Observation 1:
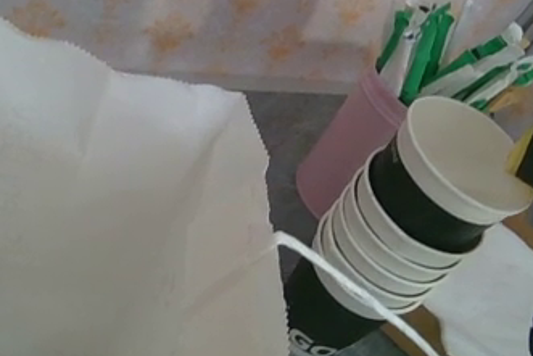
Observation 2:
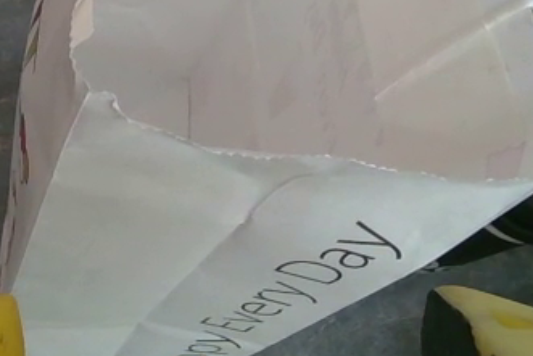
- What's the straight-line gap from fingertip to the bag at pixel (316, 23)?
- 8.0 inches
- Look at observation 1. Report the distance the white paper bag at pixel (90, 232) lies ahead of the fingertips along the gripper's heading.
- 7.5 inches
